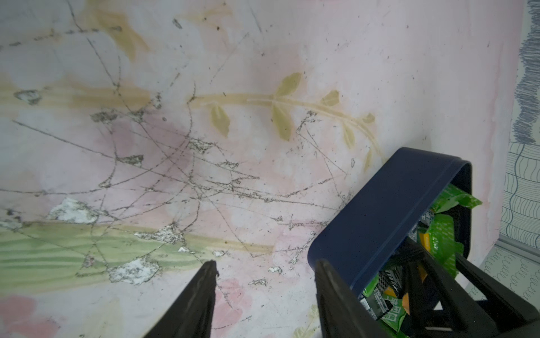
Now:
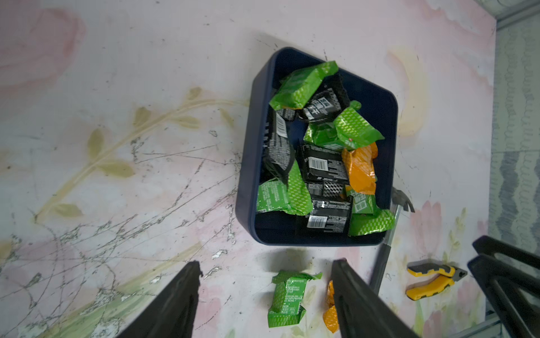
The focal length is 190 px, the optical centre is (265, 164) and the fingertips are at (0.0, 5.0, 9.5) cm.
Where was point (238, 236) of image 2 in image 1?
[297, 265]
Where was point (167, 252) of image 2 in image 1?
[247, 234]
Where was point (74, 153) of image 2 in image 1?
[269, 75]
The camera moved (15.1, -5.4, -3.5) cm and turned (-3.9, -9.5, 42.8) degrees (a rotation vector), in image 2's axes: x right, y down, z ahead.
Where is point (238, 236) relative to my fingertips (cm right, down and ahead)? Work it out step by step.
In image 1: (297, 265)
Lens distortion: small
Without the rotation = (297, 265) rotated by (3.9, 9.5, -42.8) degrees = (386, 195)
Shift in x = 386 - 238 = 148 px
Pixels from centre = 386 - 265 = 121 px
Depth = (focal length * move right - pixels from centre * move ahead) / shift = (190 * 15.1 - 121 * (-3.5)) / 148 = (2869 - (-423.5)) / 148 = 3292.5 / 148 = 22.2 cm
Right of the camera ≈ -3.2 cm
Down from the camera ≈ 7.9 cm
From the fingertips = (right, down, depth) - fingertips = (-3.2, 7.9, 22.2) - (0.0, 5.0, 9.5) = (-3.2, 2.9, 12.7) cm
Is that point where the fingertips would close? no
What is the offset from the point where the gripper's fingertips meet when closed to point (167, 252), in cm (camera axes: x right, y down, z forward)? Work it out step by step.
In image 1: (247, 234)
Lens distortion: small
Without the rotation = (247, 234) rotated by (3.9, 9.5, -42.8) degrees = (323, 204)
Shift in x = 323 - 167 = 156 px
Pixels from centre = 323 - 265 = 58 px
Depth = (focal length * move right - pixels from centre * move ahead) / shift = (190 * 15.1 - 58 * (-3.5)) / 156 = (2869 - (-203)) / 156 = 3072 / 156 = 19.7 cm
Right of the camera ≈ -10.3 cm
Down from the camera ≈ 8.6 cm
From the fingertips = (right, down, depth) - fingertips = (-10.3, 8.6, 19.7) - (0.0, 5.0, 9.5) = (-10.3, 3.6, 10.2) cm
Is that point where the fingertips would close? no
